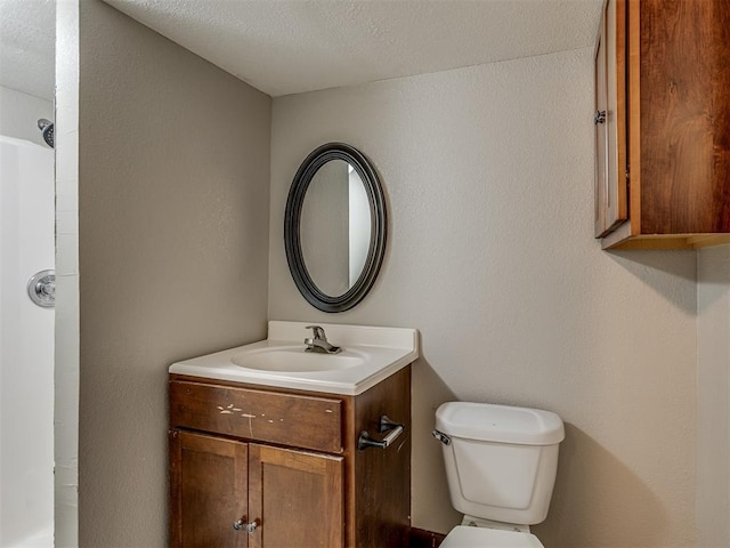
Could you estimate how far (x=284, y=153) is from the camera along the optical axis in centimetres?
221

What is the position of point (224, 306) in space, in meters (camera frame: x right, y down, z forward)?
(-0.58, 0.13, 1.93)

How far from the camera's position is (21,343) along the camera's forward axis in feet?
6.66

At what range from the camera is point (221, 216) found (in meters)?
1.90

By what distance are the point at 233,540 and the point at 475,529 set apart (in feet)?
2.61

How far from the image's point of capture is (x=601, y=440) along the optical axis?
67.0 inches

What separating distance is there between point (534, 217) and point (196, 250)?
1.29 meters

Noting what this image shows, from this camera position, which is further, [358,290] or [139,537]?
[358,290]

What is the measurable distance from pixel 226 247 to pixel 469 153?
106 centimetres

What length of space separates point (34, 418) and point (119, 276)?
3.72 ft

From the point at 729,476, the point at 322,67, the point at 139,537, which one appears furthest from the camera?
the point at 322,67

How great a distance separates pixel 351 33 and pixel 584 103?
88 cm

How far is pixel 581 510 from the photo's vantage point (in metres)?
1.73

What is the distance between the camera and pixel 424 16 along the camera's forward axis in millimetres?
1511

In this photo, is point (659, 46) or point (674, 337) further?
point (674, 337)

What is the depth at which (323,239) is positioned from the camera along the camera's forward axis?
6.94 feet

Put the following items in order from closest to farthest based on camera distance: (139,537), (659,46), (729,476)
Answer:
1. (659,46)
2. (729,476)
3. (139,537)

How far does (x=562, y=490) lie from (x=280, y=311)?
138 cm

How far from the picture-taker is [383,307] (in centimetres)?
201

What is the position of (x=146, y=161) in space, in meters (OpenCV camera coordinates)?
(-0.73, -0.38, 1.56)

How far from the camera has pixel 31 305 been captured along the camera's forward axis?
2068 mm

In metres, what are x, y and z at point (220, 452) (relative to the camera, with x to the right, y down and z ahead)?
(-0.48, 0.59, 1.54)

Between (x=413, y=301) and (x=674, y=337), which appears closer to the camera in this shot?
(x=674, y=337)
